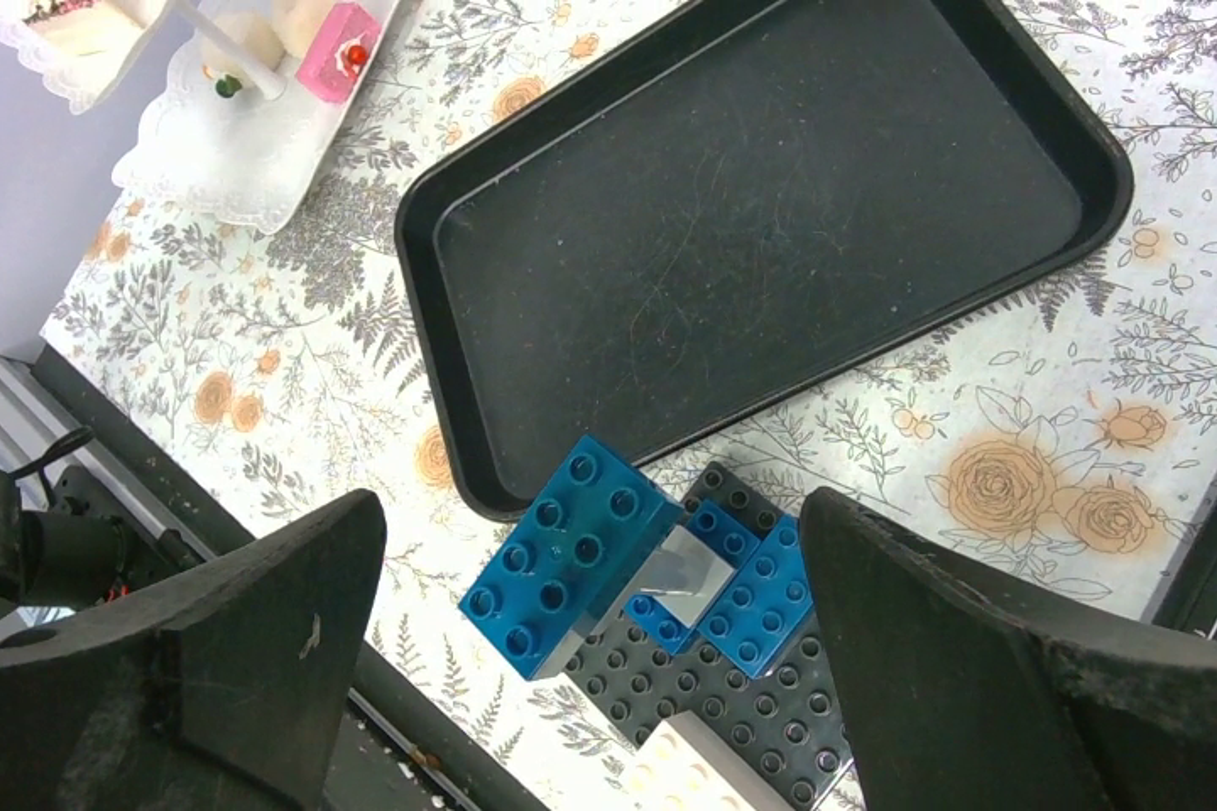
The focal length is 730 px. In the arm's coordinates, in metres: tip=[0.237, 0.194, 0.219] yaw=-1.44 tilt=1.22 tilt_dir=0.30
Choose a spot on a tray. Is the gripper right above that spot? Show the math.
Tray: at (818, 168)
Spot straight below the gripper: (778, 575)
Gap right in the picture: about 0.031 m
Gap up in the picture: about 0.209 m
Picture right, in the arm's axes = (cos(yaw), sin(yaw)) = (cos(-1.44), sin(-1.44)) = (0.130, -0.991)
Picture up, in the arm's axes = (-sin(yaw), cos(yaw)) = (0.991, 0.130)
Move = gap right * picture right + gap up * picture up = 0.031 * (0.130, -0.991) + 0.209 * (0.991, 0.130) = (0.211, -0.004) m
Goal = tip + move = (0.237, 0.194) + (0.211, -0.004) = (0.448, 0.190) m
Distance to move = sqrt(0.211^2 + (-0.004)^2) = 0.211 m
Lined up (within 0.02 m)? 0.211 >= 0.02, so no
